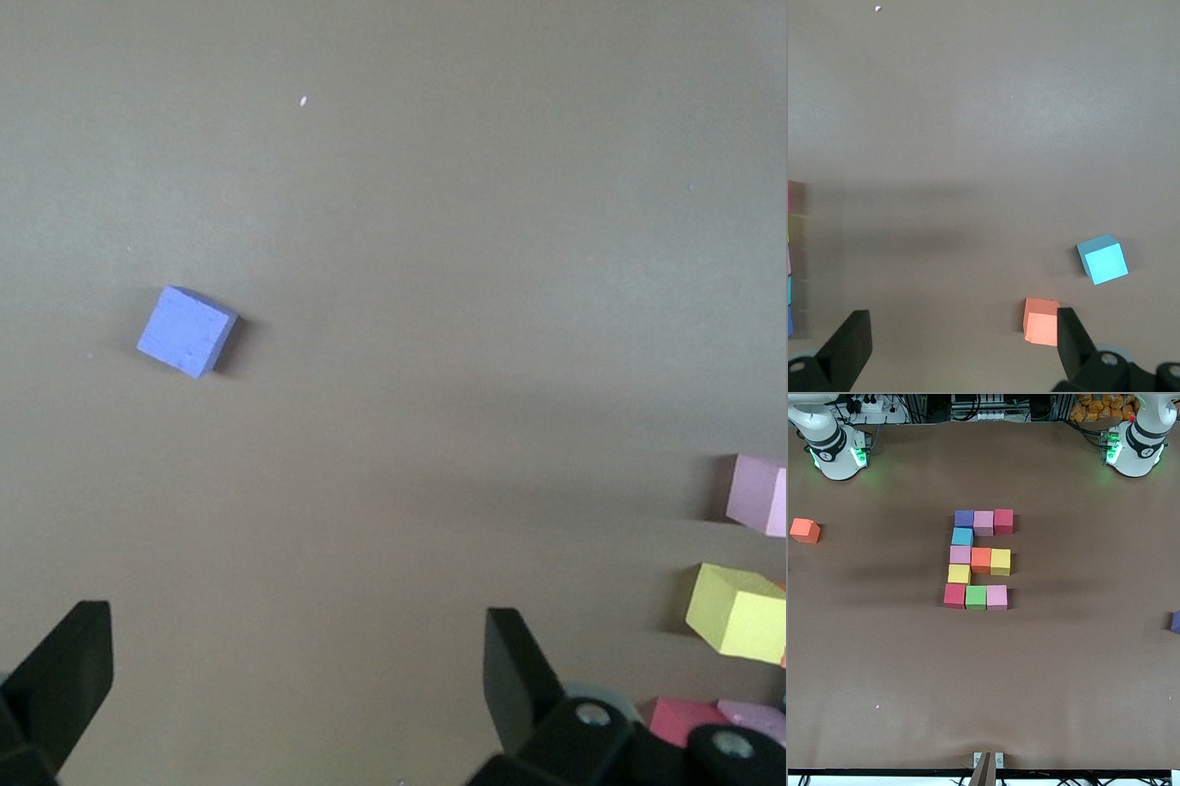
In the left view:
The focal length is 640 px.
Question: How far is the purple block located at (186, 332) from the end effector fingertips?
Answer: Something like 41 centimeters.

